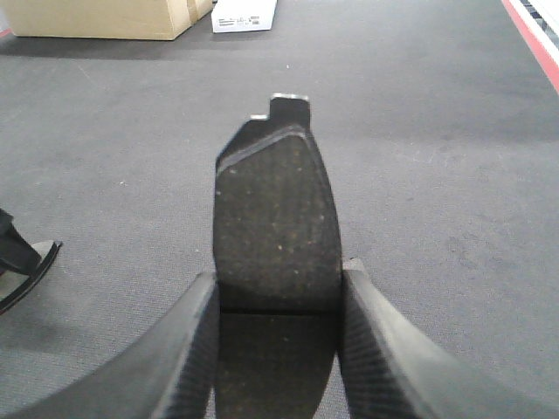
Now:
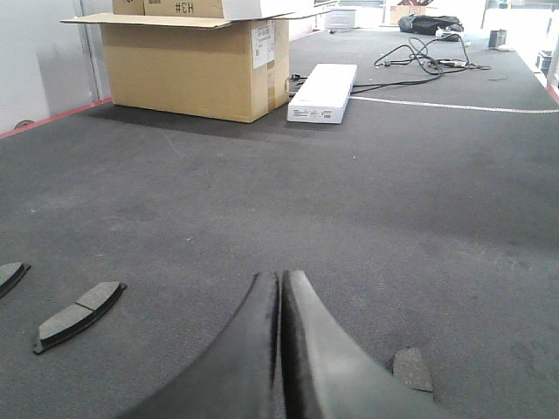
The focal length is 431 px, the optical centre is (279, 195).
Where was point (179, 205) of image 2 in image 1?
[106, 146]
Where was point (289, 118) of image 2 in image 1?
[215, 29]
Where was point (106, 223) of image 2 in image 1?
[28, 178]
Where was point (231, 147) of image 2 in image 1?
[155, 72]
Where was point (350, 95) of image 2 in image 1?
out of view
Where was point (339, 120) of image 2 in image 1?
[268, 26]
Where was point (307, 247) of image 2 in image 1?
hidden
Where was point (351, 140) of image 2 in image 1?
[283, 47]
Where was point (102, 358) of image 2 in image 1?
[49, 321]
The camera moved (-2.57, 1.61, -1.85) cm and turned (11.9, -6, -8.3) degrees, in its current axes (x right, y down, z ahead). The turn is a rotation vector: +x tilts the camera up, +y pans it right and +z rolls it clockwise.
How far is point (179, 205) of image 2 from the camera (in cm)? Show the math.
Same point in image 1: (106, 146)
Lens distortion: small
With the camera's turn undone = (106, 146) rotated by (-11.9, 6, 8.3) degrees = (160, 215)
Disparity in x = 160 - 179 = -19 px
Pixels from centre = 160 - 279 = -119 px
Depth = (focal length · move right - pixels from centre · move ahead) / disparity = (431 · (-2.57) - (-119) · (-1.85)) / (-19) = (-1107.67 - 220.15) / (-19) = -1327.82 / (-19) = 69.9 cm
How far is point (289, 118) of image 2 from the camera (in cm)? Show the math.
Same point in image 1: (215, 29)
Lens distortion: small
With the camera's turn undone = (215, 29) rotated by (-11.9, 6, 8.3) degrees = (280, 122)
Disparity in x = 280 - 289 = -9 px, too small to triangulate
Estimated depth ≈ 111.7 cm
